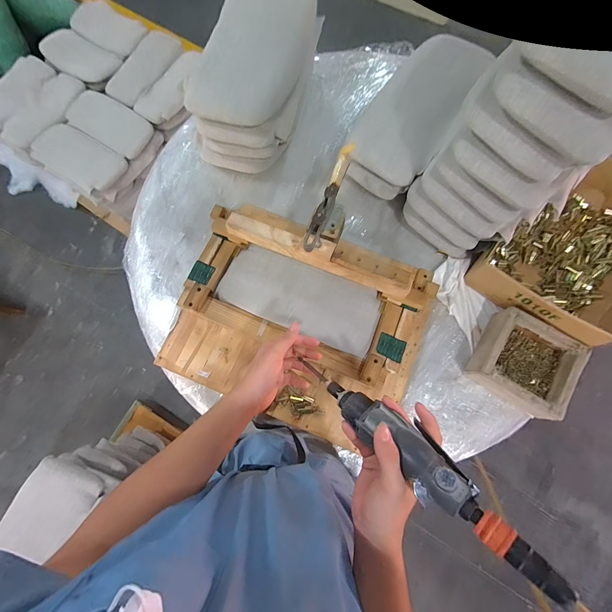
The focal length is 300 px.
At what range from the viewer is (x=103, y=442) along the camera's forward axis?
105.3 centimetres

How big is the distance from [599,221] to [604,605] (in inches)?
59.01

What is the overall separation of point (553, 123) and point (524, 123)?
3.4 cm

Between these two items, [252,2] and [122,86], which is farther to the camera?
[122,86]

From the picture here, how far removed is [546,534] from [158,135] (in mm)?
2412

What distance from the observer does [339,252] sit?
607 millimetres

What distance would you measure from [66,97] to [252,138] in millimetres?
1496

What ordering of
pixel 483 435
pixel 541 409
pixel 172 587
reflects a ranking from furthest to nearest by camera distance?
1. pixel 483 435
2. pixel 541 409
3. pixel 172 587

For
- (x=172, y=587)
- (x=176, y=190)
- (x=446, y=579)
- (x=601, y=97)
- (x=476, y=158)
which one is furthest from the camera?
(x=446, y=579)

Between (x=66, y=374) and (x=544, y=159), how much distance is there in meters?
2.042

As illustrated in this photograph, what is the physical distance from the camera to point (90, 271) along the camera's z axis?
5.575ft

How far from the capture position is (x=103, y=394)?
1.506 m

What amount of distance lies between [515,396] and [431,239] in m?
0.380

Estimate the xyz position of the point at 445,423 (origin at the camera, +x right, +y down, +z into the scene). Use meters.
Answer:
(0.300, 0.254, 0.651)

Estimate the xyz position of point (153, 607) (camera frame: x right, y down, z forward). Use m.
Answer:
(-0.081, 0.160, 0.160)

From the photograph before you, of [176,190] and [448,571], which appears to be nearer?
[176,190]

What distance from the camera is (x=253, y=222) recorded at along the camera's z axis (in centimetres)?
65.0

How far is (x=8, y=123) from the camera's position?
151.5 cm

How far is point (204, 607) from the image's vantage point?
0.200 meters

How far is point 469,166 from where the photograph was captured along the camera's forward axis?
1.723 ft

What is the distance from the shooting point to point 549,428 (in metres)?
1.371

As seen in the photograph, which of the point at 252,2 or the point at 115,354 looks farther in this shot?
the point at 115,354

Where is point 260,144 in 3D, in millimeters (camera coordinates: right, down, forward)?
(-107, -379, 707)
